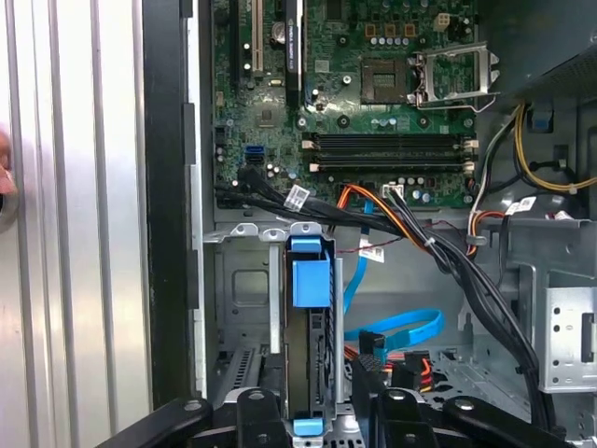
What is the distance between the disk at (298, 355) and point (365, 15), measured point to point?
30.6 centimetres.
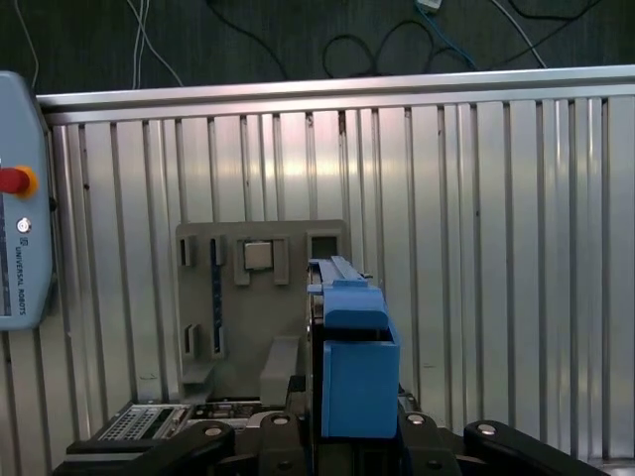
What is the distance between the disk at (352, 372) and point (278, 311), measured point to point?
38.5 centimetres.
